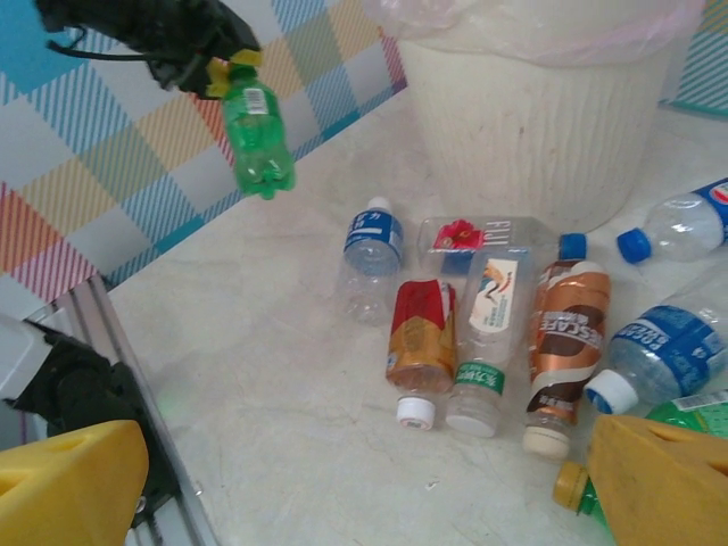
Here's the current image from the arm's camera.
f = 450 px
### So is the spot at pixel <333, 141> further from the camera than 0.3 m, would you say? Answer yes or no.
Yes

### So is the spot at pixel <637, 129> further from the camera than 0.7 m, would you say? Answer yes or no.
No

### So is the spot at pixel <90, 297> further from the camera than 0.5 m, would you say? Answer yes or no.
Yes

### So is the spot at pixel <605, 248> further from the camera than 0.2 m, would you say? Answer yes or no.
Yes

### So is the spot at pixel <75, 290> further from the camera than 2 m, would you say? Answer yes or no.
No

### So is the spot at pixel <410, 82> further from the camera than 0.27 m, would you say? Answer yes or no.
Yes

